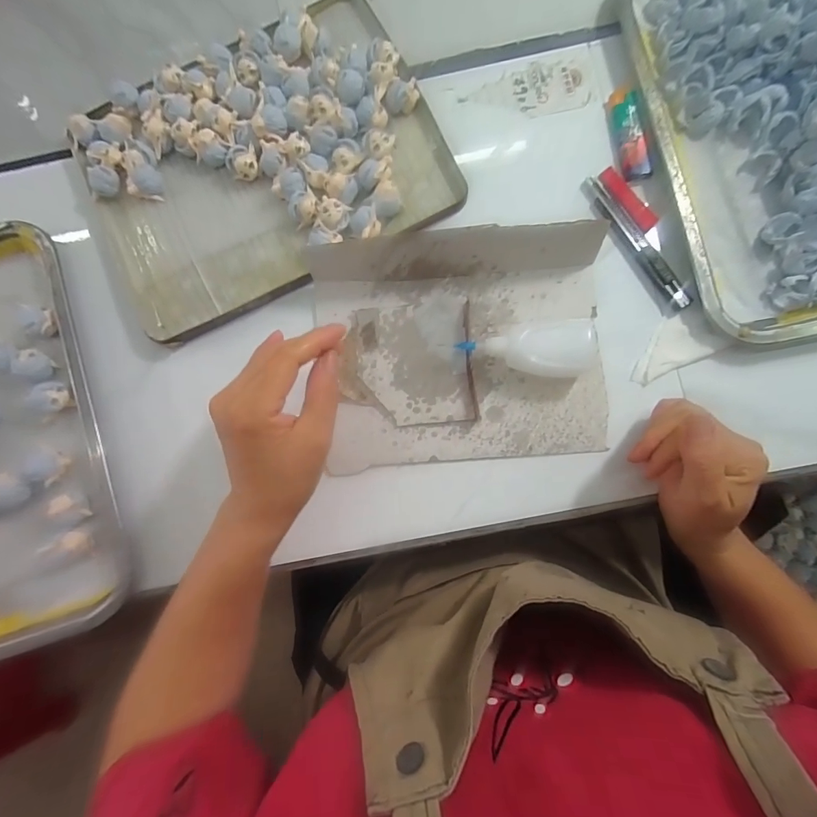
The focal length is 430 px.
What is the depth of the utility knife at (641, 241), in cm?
35.8
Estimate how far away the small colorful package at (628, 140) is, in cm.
37.1
